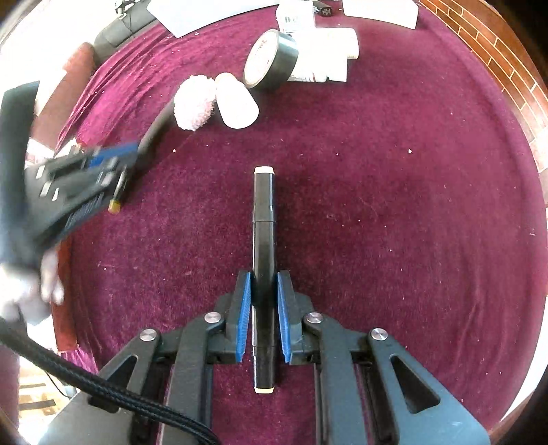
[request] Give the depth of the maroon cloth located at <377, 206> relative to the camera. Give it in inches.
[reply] Approximately 4.9 inches
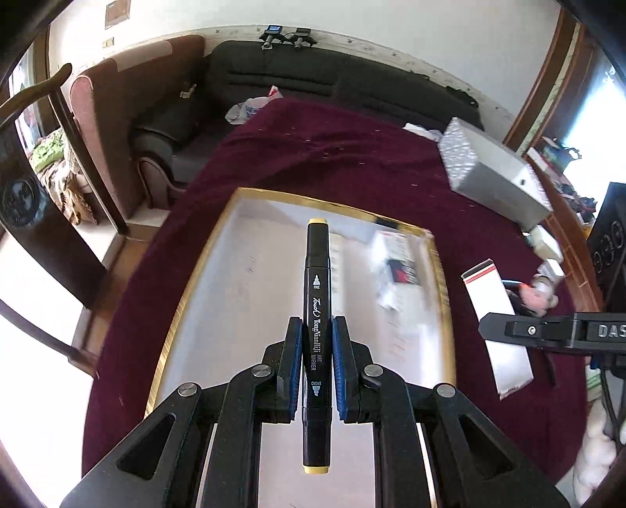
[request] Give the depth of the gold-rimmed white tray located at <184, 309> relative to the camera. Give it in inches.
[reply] Approximately 6.2 inches
